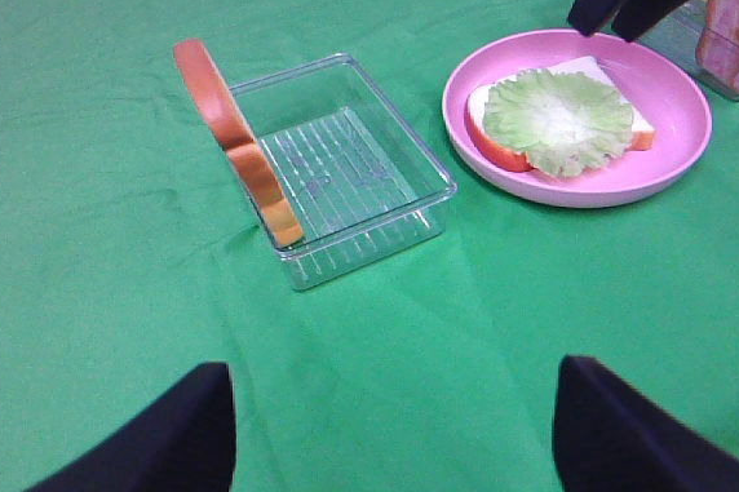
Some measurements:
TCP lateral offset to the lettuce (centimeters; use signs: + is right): +14.4
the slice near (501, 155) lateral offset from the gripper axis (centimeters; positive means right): +9.1
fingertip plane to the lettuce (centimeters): 40.6
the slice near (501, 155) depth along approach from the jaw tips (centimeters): 38.0
